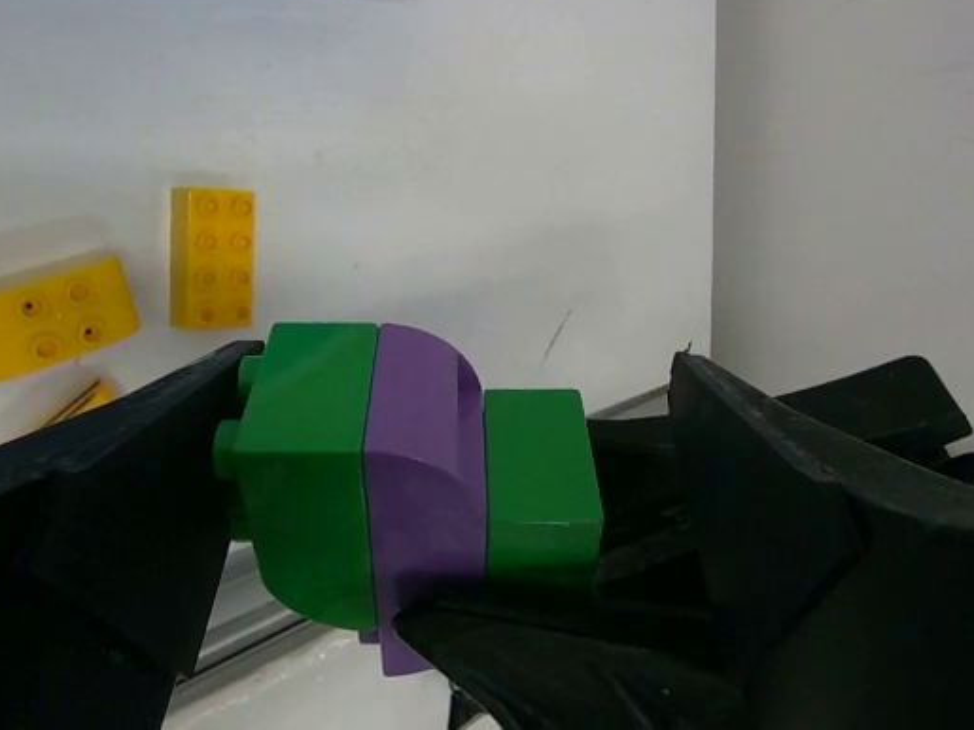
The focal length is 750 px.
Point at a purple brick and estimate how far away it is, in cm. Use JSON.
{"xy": [424, 445], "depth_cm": 11.6}
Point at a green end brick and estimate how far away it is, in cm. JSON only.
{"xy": [545, 507], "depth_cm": 12.3}
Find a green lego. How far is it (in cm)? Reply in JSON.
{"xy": [290, 456], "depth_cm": 11.2}
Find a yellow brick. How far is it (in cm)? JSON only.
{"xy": [214, 218], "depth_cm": 32.9}
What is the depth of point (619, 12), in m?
0.56
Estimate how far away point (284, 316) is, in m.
0.38
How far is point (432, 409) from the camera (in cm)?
12.2
